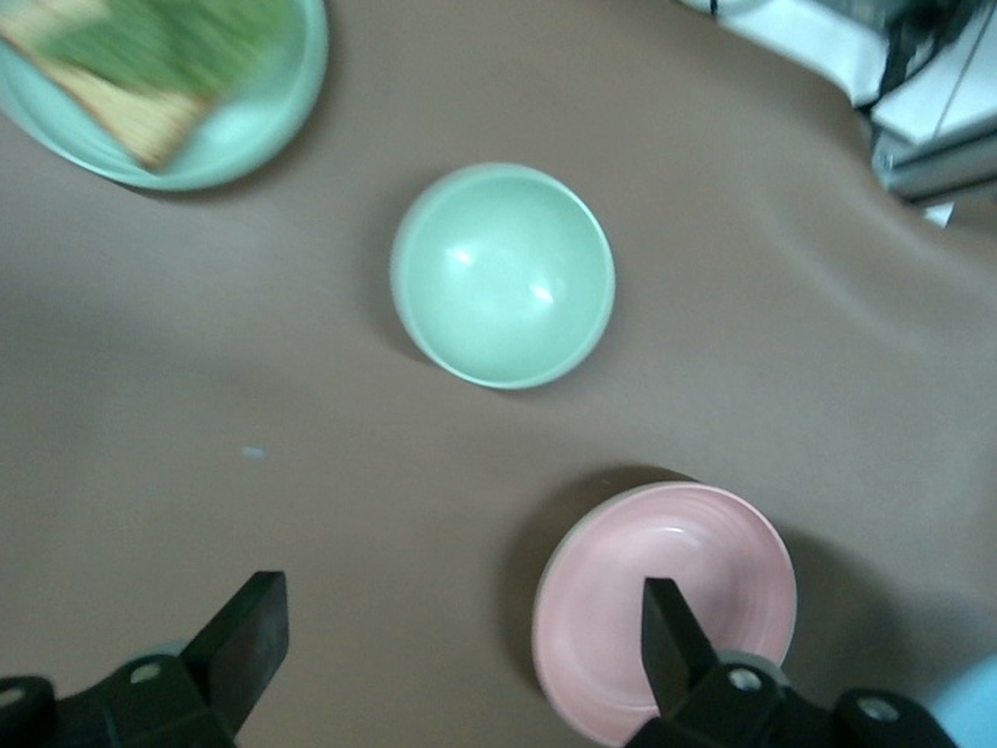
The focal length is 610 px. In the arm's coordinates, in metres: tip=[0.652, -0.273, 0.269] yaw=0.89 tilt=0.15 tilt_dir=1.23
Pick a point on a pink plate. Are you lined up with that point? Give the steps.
Pink plate: at (694, 533)
Where the gripper would land: (435, 456)
Gap right in the image ~ 0.188 m
Gap up in the image ~ -0.064 m
Image right, in the arm's axes = (cos(yaw), sin(yaw)) = (cos(0.89), sin(0.89)) = (0.629, 0.777)
Image up, in the arm's axes = (-sin(yaw), cos(yaw)) = (-0.777, 0.629)
Move = gap right * image right + gap up * image up = 0.188 * (0.629, 0.777) + (-0.064) * (-0.777, 0.629) = (0.168, 0.106) m
Target = tip + move = (0.652, -0.273) + (0.168, 0.106) = (0.820, -0.167) m
Distance to move = sqrt(0.168**2 + 0.106**2) = 0.199 m
Lined up (within 0.02 m)? 0.199 >= 0.02, so no
